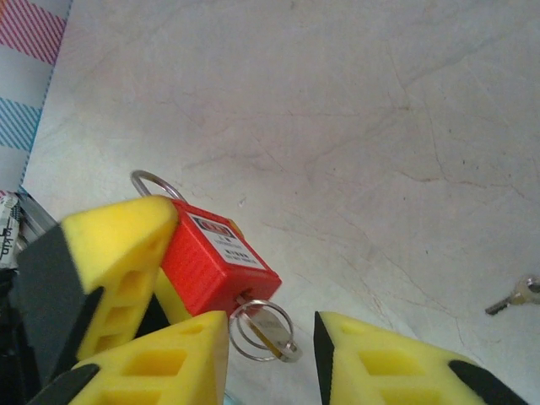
Operator: Swiping the silver key at x=526, y=293 away from the gripper: left or right, from the camera's view?
Robot: right
Operator: Coming at the silver key at x=526, y=293 from the side opposite the gripper: is that from the right or left in the image?
Robot: right
Operator: Suppose the silver key at x=526, y=293 and the red padlock traded spots. Would the silver key at x=526, y=293 then be farther from the camera than the red padlock?
Robot: no
